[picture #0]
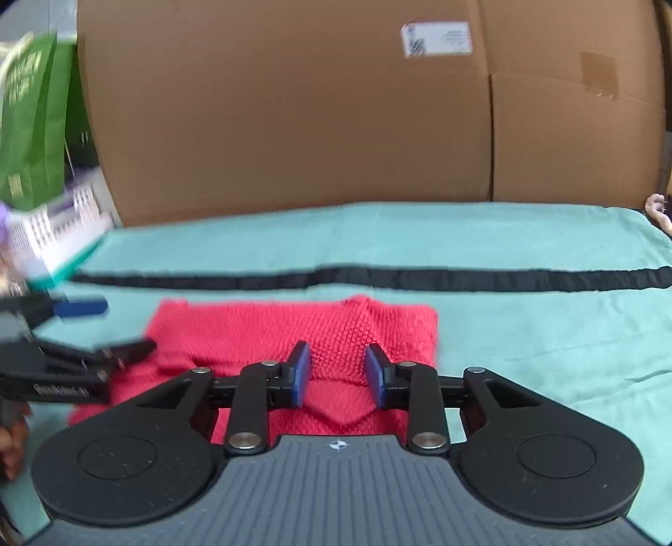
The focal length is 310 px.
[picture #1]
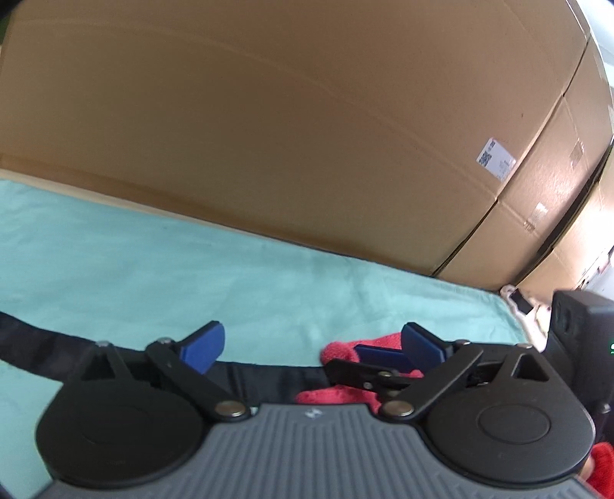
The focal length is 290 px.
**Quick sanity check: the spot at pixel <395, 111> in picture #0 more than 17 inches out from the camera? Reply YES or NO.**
NO

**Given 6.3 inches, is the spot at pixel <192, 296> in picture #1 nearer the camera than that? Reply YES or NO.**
NO

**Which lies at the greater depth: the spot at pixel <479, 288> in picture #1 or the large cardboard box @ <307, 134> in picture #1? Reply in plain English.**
The farther one is the spot at pixel <479, 288> in picture #1.

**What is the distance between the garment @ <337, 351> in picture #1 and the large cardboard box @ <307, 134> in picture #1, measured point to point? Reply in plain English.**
About 7.7 inches, straight-line.

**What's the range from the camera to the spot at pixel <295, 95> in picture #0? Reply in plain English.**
13.6 inches or so.

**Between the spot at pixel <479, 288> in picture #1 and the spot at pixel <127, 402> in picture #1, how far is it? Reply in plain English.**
Just about 25.5 inches.

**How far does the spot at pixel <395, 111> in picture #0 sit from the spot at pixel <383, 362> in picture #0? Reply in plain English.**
Best guess: 12.9 inches.

